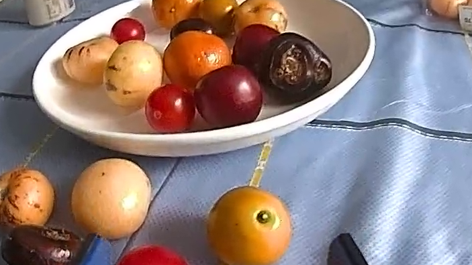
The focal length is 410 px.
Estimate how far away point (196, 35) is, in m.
0.27
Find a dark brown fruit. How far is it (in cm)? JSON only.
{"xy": [40, 245], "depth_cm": 16.5}
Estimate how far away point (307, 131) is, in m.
0.26
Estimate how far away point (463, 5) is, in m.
0.35
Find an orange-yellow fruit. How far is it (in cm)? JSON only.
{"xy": [250, 227], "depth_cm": 16.5}
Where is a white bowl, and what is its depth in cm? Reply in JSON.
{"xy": [349, 73], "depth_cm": 24.3}
